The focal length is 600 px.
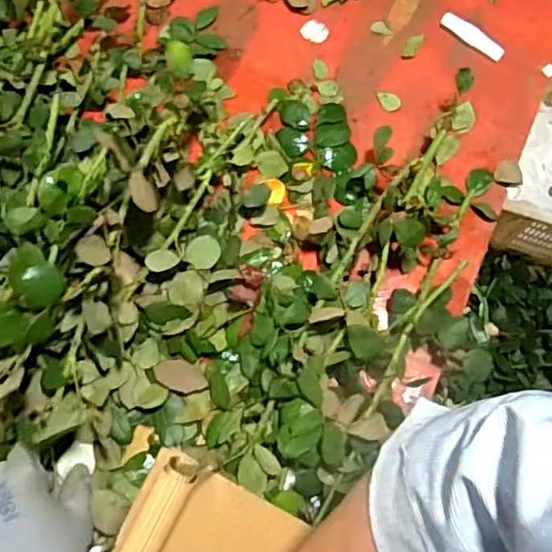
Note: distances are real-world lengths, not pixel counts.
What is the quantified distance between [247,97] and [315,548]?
1.740 feet

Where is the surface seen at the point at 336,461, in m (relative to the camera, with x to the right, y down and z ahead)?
(0.057, 0.161, 0.549)

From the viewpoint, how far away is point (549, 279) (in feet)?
4.73

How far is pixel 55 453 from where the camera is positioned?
0.59m

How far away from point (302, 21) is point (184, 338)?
441mm

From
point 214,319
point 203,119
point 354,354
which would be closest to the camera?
point 354,354

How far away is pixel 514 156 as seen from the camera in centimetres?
70.5

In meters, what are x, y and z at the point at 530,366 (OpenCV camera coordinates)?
(0.588, 0.202, 1.363)

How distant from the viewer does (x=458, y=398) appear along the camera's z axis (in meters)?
1.42

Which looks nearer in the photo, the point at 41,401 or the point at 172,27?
the point at 41,401

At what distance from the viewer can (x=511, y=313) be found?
1433 mm

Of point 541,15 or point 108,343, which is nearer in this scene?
point 108,343

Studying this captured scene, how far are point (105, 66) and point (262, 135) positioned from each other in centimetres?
20.7

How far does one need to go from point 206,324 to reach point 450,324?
10.18 inches

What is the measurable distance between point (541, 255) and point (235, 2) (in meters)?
0.99

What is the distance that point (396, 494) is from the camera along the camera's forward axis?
36.1 centimetres

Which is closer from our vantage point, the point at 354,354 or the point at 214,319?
the point at 354,354

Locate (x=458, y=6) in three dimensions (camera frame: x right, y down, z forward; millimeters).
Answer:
(249, -366, 761)

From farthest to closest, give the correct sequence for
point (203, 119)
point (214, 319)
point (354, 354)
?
point (203, 119) > point (214, 319) > point (354, 354)

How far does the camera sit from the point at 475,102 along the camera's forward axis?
2.407 feet

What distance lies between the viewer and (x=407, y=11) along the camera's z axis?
0.77 meters

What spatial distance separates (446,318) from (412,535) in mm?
301

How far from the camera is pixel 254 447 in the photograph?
583 millimetres
